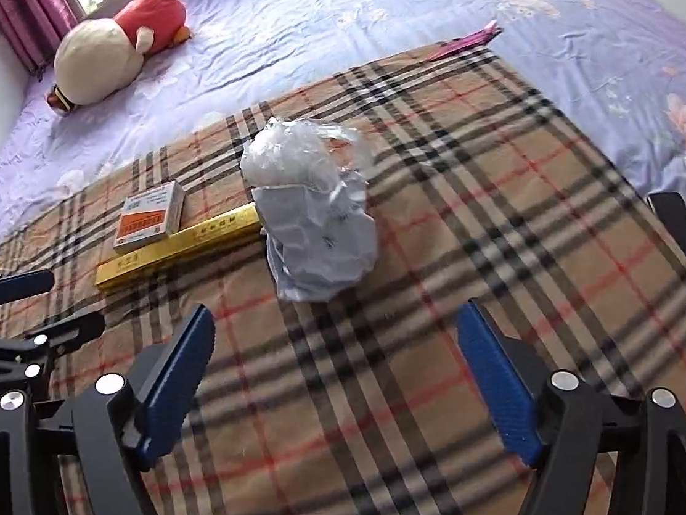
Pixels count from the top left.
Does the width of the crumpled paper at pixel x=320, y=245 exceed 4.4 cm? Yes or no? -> yes
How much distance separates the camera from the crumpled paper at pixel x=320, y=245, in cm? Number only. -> 18.0
